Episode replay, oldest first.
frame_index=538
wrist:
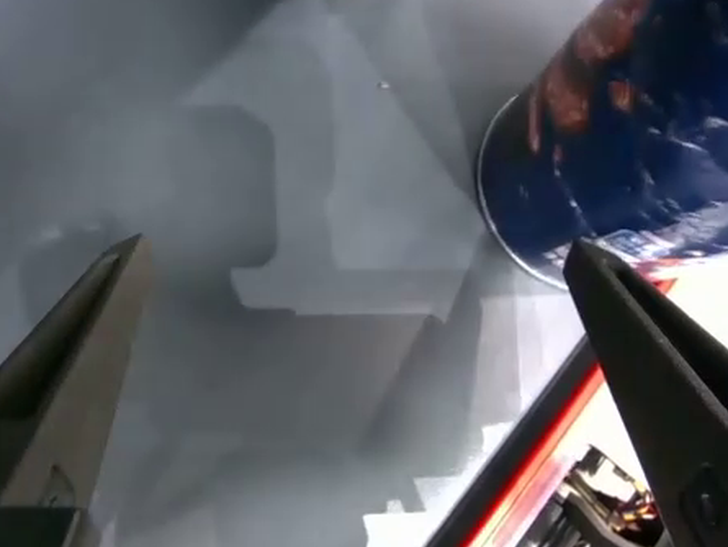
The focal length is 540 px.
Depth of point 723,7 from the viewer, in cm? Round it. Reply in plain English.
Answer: It's roughly 8 cm from the lens.
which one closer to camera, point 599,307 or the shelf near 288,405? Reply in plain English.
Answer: Point 599,307 is nearer.
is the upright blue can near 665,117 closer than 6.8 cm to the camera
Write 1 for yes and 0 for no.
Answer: 0
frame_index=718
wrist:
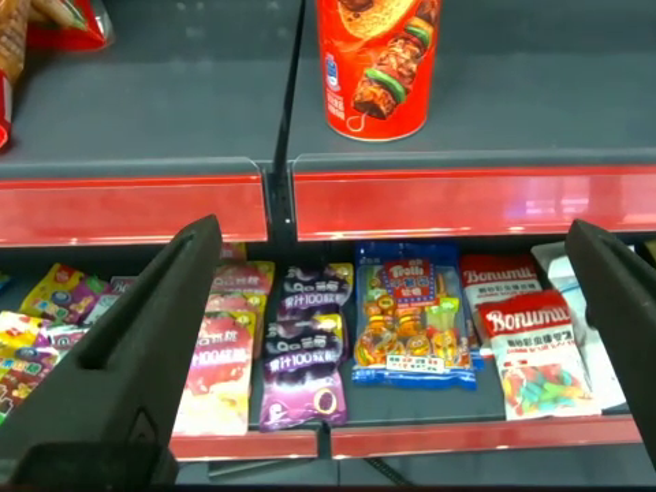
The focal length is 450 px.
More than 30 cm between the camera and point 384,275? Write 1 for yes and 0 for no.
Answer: 1
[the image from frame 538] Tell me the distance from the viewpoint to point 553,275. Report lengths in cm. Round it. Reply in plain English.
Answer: Close to 16 cm.
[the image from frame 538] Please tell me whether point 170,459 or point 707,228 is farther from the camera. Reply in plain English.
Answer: Point 170,459 is further away.
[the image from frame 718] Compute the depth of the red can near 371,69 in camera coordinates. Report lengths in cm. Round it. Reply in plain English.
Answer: Roughly 21 cm from the viewpoint.
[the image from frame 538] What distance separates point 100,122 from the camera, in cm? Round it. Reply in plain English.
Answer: Estimated at 15 cm.
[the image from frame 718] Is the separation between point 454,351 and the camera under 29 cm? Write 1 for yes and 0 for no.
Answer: 0
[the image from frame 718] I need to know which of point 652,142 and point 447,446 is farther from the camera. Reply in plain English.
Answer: My answer is point 447,446.
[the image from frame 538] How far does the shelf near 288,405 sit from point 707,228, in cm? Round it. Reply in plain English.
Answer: I'd say 10 cm.
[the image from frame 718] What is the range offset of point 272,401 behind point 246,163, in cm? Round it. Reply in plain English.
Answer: 28 cm, approximately.
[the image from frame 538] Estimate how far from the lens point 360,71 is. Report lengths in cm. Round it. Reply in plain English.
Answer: I'd estimate 16 cm.
